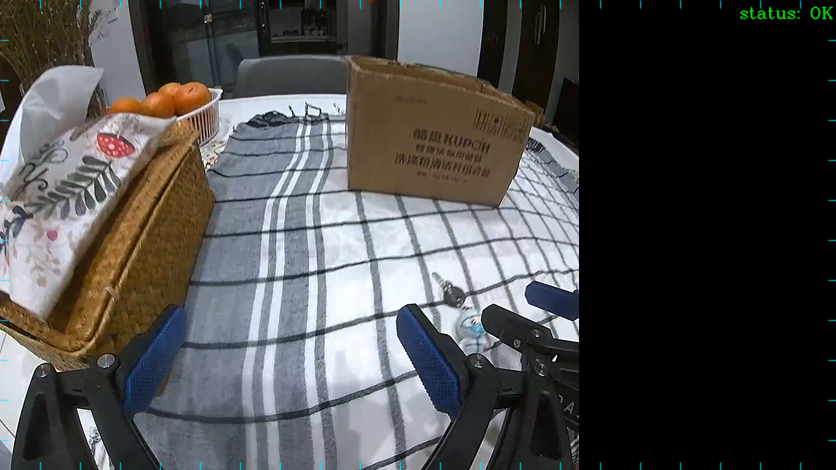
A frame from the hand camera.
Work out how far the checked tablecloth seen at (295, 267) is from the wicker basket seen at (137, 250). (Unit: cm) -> 14.0 cm
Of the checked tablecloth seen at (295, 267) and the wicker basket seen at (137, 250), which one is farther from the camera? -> the checked tablecloth
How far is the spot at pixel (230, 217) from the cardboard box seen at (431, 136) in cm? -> 24.6 cm
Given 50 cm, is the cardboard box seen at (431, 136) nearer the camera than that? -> yes
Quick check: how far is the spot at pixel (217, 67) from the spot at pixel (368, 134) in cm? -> 152.6 cm
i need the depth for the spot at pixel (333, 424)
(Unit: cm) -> 14.3 cm
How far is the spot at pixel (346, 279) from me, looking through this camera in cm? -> 22.7 cm
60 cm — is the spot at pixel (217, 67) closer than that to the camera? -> no
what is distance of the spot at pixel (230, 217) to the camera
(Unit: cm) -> 29.6 cm
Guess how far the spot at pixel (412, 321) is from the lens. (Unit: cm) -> 9.6 cm
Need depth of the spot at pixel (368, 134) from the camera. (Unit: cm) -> 25.8 cm
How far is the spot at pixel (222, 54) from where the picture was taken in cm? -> 128.4 cm
